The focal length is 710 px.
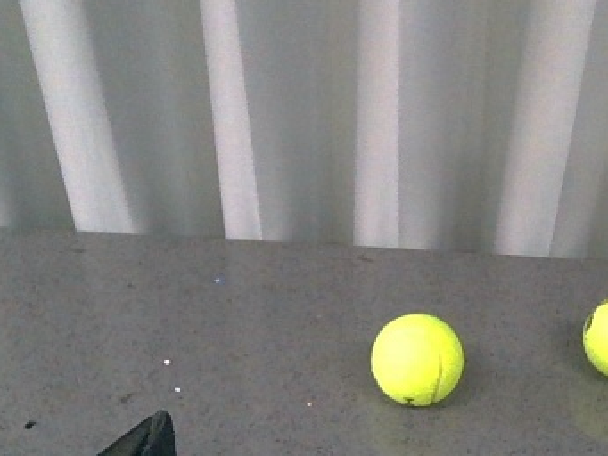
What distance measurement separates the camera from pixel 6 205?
81.6 cm

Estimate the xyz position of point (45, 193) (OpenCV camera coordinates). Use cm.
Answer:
(-27.6, -3.5, 81.3)

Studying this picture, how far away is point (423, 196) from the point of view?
0.721 meters

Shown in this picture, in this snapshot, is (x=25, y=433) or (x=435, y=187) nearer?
(x=25, y=433)

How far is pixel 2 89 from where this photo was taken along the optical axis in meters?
0.761

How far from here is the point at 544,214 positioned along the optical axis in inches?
27.80

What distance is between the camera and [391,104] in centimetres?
67.3

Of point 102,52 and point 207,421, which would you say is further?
point 102,52

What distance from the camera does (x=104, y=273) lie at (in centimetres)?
71.1

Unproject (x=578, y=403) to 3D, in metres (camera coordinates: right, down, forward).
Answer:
(0.210, 0.134, 0.516)

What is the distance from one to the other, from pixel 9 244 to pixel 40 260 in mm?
54

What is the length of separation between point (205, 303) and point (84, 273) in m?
0.135

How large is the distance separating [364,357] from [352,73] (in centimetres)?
26.9

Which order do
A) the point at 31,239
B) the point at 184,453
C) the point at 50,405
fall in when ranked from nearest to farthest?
the point at 184,453 < the point at 50,405 < the point at 31,239

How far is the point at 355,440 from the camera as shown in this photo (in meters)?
0.490

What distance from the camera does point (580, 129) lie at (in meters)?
0.660

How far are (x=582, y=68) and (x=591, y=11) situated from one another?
0.049 meters

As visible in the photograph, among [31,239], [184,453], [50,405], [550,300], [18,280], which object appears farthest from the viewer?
[31,239]

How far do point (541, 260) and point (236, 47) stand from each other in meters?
0.366

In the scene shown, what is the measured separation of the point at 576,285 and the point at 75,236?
0.519m

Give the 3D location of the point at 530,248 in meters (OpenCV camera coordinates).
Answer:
(0.238, 0.021, 0.729)

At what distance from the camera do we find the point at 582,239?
0.723 metres

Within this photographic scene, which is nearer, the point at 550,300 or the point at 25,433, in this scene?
the point at 25,433
